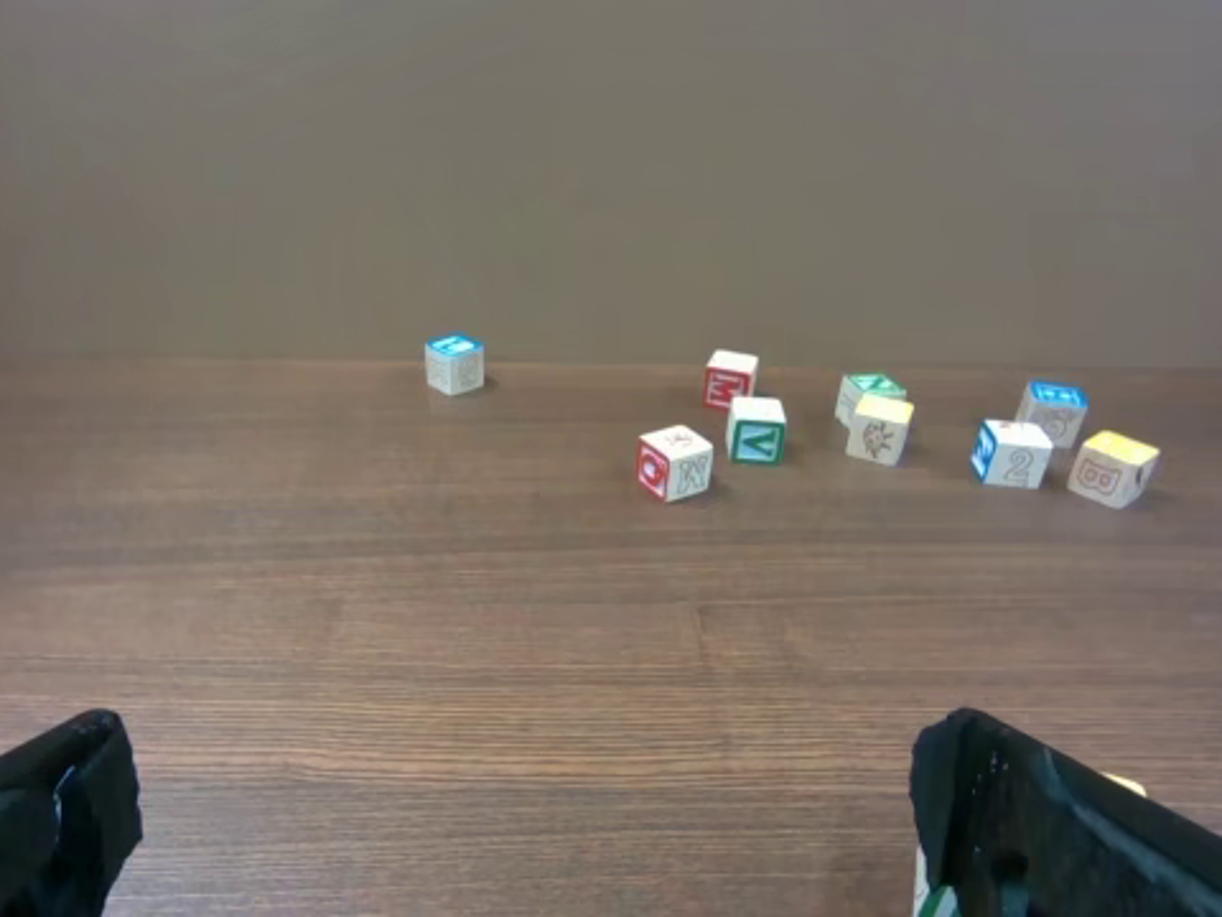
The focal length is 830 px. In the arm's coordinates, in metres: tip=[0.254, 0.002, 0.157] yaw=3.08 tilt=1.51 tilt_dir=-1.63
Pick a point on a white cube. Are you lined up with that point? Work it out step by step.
White cube: at (678, 454)
Going straight down, the gripper lands: below the picture
Gap right in the picture ≈ 0.075 m
Gap up in the picture ≈ 0.325 m
Picture right, in the arm's axes = (cos(yaw), sin(yaw)) = (cos(3.08), sin(3.08)) = (-0.998, 0.062)
Picture up, in the arm's axes = (-sin(yaw), cos(yaw)) = (-0.062, -0.998)
Move = gap right × picture right + gap up × picture up = 0.075 × (-0.998, 0.062) + 0.325 × (-0.062, -0.998) = (-0.095, -0.320) m
Goal = tip + move = (0.254, 0.002) + (-0.095, -0.320) = (0.159, -0.318) m
Distance to move = √((-0.095)² + (-0.320)²) = 0.334 m
Lined up (within 0.02 m)? 0.334 ≥ 0.02, so no
